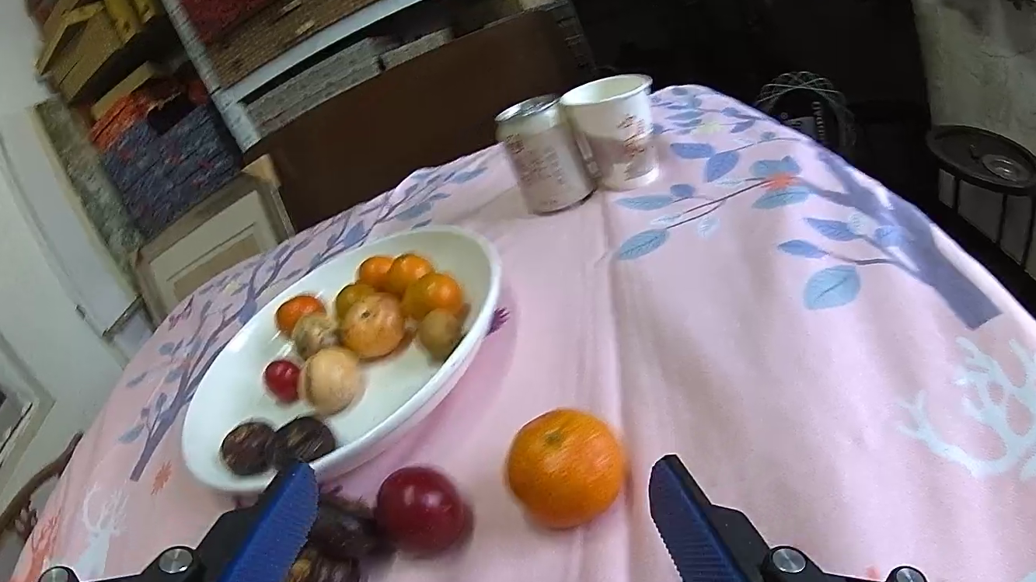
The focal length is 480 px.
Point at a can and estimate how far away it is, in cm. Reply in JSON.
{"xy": [544, 153], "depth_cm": 36.6}
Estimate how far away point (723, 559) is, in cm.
7.0
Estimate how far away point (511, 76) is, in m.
1.013
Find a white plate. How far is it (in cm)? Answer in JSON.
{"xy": [229, 395], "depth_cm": 34.6}
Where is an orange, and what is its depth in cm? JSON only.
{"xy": [566, 461], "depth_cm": 16.5}
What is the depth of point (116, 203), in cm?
127.4
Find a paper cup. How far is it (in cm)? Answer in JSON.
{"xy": [608, 110], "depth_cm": 32.5}
